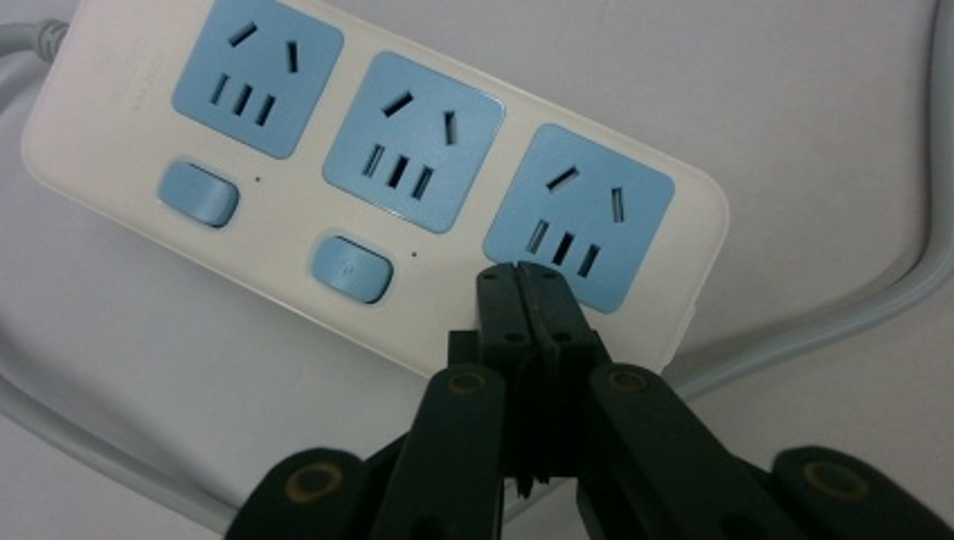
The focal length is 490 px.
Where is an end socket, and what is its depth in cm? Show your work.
Location: (579, 214)
Edges: (512, 186), (646, 250)
Size in pixels = √((646 − 512)² + (250 − 186)²) = 148 px
Real size ≈ 3.3 cm
Depth = focal length × real size / size in pixels = 490 × 3.3 / 148 = 10.9 cm
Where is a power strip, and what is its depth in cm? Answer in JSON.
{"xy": [282, 271], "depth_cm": 11.5}
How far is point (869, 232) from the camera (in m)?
0.134
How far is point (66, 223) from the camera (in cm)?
14.9
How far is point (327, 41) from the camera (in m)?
0.114
